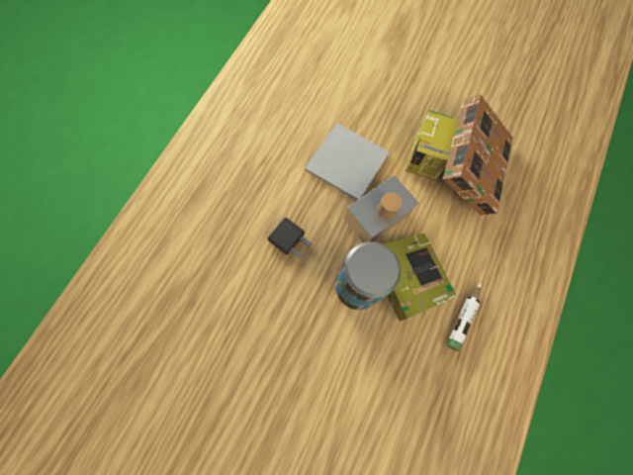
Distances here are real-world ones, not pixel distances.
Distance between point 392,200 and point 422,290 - 133 mm
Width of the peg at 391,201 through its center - 28 mm
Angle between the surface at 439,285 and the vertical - 66°
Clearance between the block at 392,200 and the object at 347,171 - 9 mm
